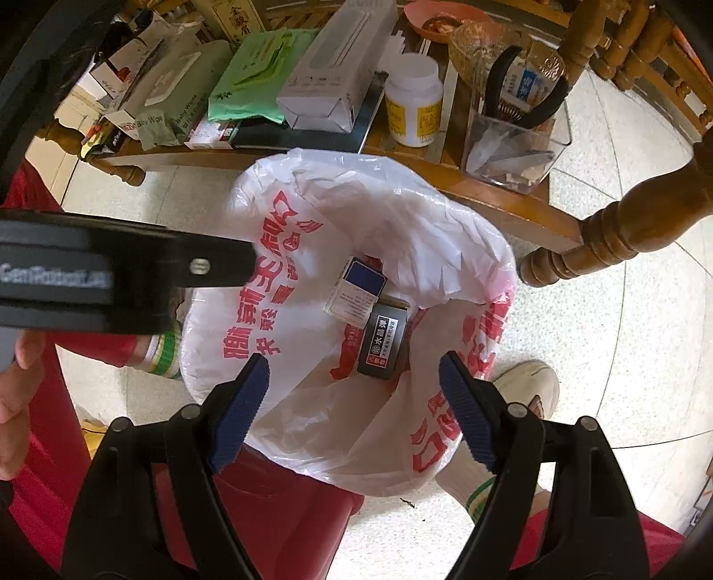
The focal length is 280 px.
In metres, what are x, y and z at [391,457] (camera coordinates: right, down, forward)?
(0.027, 0.136, 0.186)

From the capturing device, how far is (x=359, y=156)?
18.0 centimetres

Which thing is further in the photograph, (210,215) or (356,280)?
(210,215)

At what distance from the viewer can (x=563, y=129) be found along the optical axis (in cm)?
13.7

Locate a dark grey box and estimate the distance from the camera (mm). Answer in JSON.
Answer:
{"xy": [383, 348], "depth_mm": 363}

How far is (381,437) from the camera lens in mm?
210

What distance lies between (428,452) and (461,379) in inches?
4.69

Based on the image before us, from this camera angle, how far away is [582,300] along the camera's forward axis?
34.8 centimetres

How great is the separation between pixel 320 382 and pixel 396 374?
0.377 feet

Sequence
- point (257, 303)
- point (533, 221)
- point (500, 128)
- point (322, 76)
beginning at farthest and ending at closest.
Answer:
point (257, 303) > point (533, 221) > point (322, 76) > point (500, 128)

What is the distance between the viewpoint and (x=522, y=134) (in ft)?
0.50

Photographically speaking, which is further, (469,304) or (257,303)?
(257,303)

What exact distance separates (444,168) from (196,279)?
230mm

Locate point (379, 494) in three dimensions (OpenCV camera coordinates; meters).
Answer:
(0.016, 0.152, 0.157)

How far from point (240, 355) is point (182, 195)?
0.45m

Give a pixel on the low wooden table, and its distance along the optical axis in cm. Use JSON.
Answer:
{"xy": [490, 196], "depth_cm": 22.3}

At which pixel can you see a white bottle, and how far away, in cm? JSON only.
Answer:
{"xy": [412, 107], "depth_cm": 18.1}

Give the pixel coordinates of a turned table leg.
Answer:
(615, 241)

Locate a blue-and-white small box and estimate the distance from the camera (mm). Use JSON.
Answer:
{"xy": [357, 290], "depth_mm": 372}

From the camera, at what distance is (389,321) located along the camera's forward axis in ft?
1.21

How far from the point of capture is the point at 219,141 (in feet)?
0.84

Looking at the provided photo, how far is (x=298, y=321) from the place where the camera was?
1.077ft
